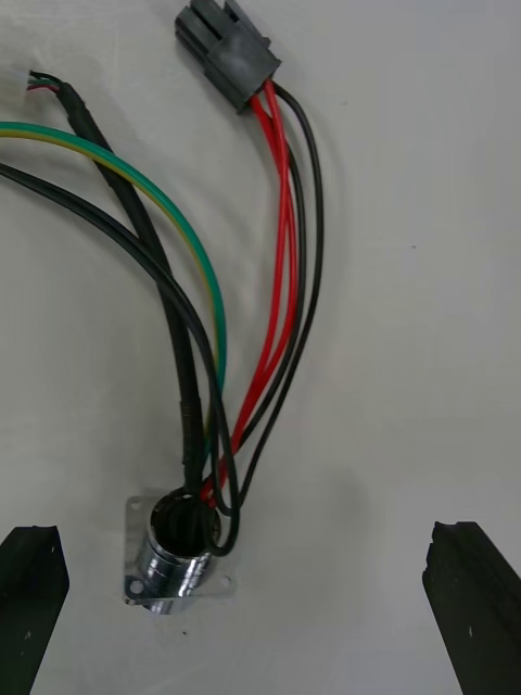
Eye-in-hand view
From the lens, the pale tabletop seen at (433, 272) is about 14.3 centimetres away.
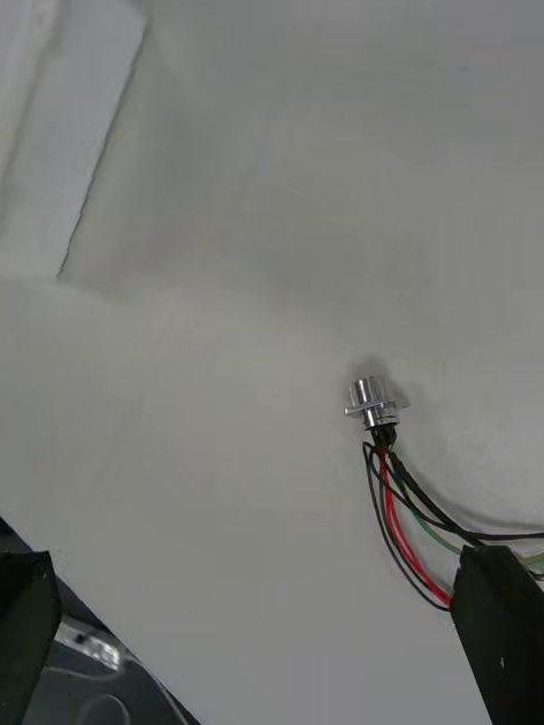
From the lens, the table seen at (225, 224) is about 33.9 centimetres away.
